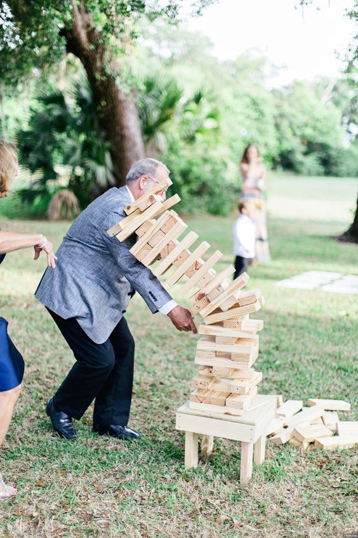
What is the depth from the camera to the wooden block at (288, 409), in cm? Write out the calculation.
Edges: (277, 415), (301, 400)
Actual span parallel to the image plane: about 21.4 cm
Span in the image = sqrt((301 - 277)^2 + (415 - 400)^2) = 28 px
Focal length: about 570 px
Distance from the camera = focal length * actual span / span in the image = 570 * 21.4 / 28 = 435.6 cm
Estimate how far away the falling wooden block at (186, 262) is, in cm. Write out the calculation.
Edges: (207, 242), (167, 285)
Actual span parallel to the image plane: about 34.3 cm
Span in the image = sqrt((207 - 167)^2 + (285 - 242)^2) = 59 px
Distance from the camera = focal length * actual span / span in the image = 570 * 34.3 / 59 = 331.4 cm
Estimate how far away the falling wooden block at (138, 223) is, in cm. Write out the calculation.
Edges: (116, 236), (160, 201)
Actual span parallel to the image plane: about 33.7 cm
Span in the image = sqrt((160 - 116)^2 + (236 - 201)^2) = 56 px
Distance from the camera = focal length * actual span / span in the image = 570 * 33.7 / 56 = 343.0 cm
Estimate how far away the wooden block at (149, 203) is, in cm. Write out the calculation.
Edges: (138, 207), (162, 196)
Actual span parallel to the image plane: about 15.4 cm
Span in the image = sqrt((162 - 138)^2 + (207 - 196)^2) = 26 px
Distance from the camera = focal length * actual span / span in the image = 570 * 15.4 / 26 = 337.6 cm
